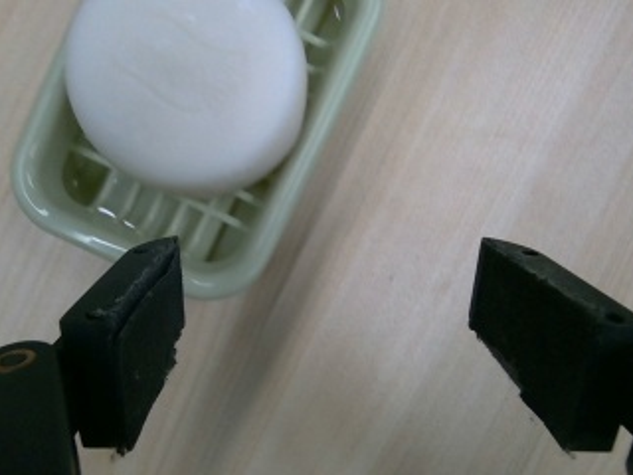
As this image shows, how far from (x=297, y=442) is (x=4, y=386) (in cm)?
13.4

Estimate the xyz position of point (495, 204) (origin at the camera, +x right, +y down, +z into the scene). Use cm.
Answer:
(6.9, -1.3, 17.1)

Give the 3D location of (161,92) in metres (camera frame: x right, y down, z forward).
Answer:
(-0.040, -0.038, 0.109)

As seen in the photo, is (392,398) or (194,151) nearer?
(194,151)

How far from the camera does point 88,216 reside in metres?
0.13

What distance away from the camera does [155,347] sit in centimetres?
7.8

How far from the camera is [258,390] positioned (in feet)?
0.55

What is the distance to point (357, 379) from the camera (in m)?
0.17

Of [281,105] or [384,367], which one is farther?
[384,367]

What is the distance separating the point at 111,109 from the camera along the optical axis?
109 mm

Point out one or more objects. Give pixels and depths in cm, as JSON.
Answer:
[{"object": "pale green ribbed soap dish", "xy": [238, 256], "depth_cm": 13.4}]

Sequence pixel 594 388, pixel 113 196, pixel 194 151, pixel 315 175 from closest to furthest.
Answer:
pixel 594 388 < pixel 194 151 < pixel 113 196 < pixel 315 175

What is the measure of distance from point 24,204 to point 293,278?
9.3 centimetres

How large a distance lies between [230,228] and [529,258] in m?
0.10

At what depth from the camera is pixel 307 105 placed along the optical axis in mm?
135

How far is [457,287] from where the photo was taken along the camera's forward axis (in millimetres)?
172

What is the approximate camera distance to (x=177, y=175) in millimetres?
112

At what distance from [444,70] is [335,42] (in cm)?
5.1
